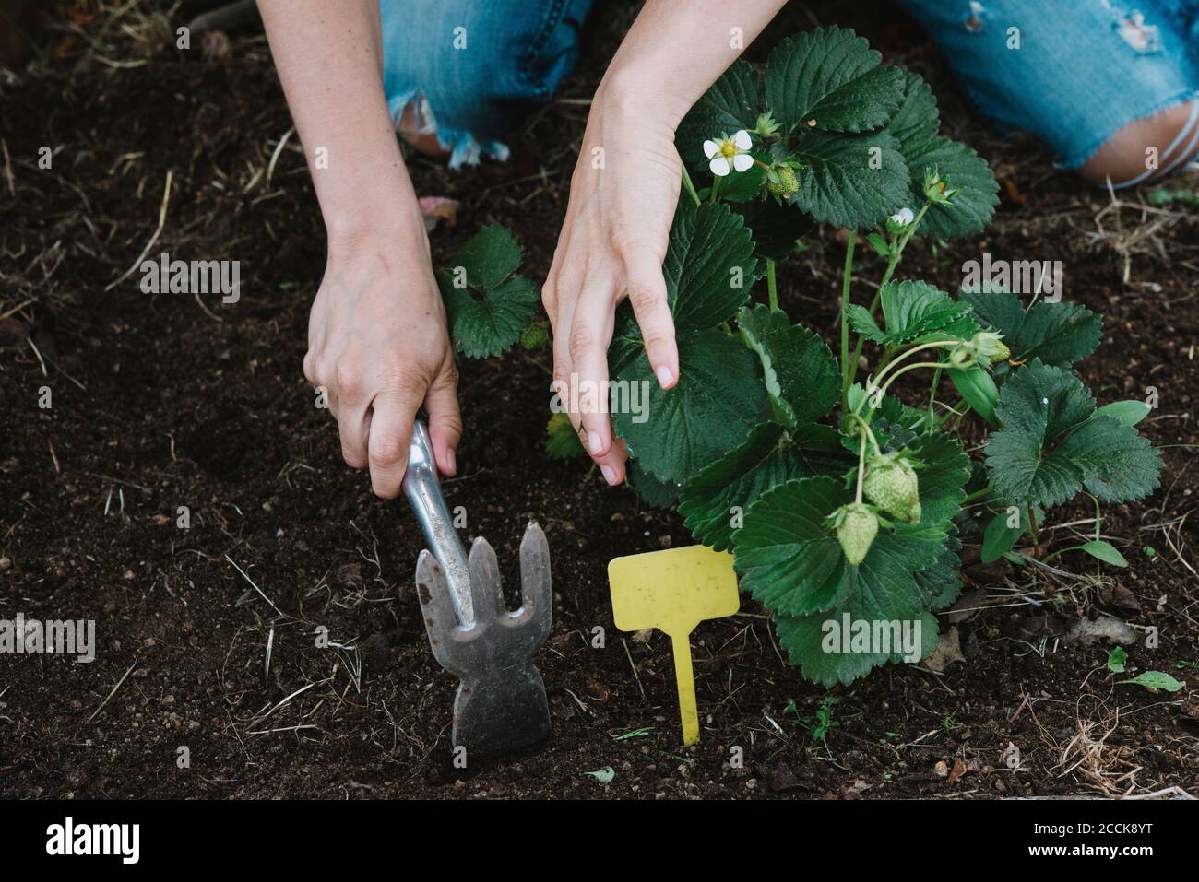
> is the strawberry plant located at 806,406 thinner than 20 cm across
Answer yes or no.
No.
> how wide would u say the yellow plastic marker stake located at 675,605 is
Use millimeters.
Somewhere near 57 mm.
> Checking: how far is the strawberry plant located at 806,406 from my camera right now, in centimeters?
About 75.2 cm from the camera.
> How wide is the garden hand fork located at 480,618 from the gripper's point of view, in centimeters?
I'd put it at 5.8 cm.
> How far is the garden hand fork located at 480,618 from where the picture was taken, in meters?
I'd say 0.755 m.
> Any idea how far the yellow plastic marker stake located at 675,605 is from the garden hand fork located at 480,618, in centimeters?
approx 8.9 cm
